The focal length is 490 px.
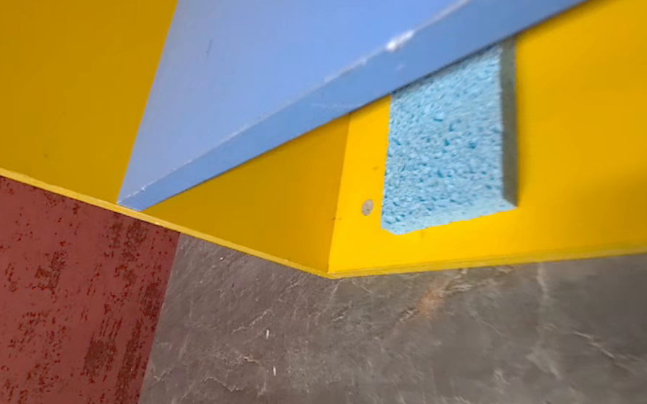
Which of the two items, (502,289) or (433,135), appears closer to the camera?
(502,289)

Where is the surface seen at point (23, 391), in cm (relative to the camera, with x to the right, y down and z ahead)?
(-30.9, 18.3, 52.6)

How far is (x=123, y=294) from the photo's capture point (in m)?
0.600

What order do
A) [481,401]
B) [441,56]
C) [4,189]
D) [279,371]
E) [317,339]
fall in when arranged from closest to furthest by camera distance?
[441,56] < [481,401] < [317,339] < [279,371] < [4,189]

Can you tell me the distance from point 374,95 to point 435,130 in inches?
5.85

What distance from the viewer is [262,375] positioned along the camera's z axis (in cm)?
35.8

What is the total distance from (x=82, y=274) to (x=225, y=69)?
48.8 cm

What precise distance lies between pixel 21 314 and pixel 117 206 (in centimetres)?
38.4

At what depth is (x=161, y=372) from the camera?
19.79 inches

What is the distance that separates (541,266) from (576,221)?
28mm

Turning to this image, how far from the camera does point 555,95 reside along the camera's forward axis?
0.697 feet

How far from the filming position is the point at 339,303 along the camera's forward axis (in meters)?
0.313

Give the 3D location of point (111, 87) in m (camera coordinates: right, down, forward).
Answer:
(-0.104, -0.053, 0.245)

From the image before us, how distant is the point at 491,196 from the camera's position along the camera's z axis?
21.1 cm

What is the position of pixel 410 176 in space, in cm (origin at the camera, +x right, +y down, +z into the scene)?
(4.5, -1.3, 25.5)

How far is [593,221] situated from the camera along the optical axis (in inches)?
7.28

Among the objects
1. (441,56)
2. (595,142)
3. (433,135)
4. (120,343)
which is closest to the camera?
(441,56)

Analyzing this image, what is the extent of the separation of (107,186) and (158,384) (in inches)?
12.81

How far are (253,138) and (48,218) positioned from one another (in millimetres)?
511

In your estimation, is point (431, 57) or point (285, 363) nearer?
point (431, 57)

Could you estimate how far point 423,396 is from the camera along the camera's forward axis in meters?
0.240

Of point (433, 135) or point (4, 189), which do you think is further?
point (4, 189)

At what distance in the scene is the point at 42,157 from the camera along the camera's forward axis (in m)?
0.222
